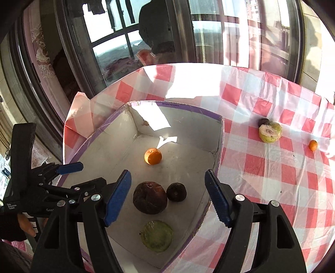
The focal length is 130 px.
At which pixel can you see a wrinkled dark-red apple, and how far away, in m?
(149, 198), 0.206 m

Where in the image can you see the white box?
[219, 147]

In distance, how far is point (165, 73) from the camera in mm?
372

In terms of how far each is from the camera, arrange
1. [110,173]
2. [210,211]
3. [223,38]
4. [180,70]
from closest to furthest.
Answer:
[210,211] → [110,173] → [180,70] → [223,38]

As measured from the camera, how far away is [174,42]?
33.5cm

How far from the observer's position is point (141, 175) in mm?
302

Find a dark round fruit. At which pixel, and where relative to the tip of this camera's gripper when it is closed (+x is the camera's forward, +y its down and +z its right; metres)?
(176, 191), offset (0.108, 0.064, 0.015)

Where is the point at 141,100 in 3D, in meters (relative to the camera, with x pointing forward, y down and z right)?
(0.400, -0.129, -0.087)

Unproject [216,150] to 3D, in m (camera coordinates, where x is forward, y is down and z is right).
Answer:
(0.287, 0.026, 0.113)

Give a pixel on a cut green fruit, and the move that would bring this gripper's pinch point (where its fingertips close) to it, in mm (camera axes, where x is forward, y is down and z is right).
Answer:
[270,132], offset (147, -56, 283)

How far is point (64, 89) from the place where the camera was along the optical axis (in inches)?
42.76

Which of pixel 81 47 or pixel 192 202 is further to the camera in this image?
pixel 81 47

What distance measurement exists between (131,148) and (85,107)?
17.7cm

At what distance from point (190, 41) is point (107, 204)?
17.83 inches

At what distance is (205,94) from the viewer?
0.37m

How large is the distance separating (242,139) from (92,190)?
14.37 inches

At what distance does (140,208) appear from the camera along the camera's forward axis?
204 millimetres

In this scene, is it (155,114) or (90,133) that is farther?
(155,114)

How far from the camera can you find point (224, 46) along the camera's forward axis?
1.407 feet

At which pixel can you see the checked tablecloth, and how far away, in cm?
(272, 172), 23.5 cm

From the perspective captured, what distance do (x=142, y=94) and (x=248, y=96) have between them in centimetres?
33.6

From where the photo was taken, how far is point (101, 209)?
6.7cm

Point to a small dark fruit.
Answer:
(263,122)
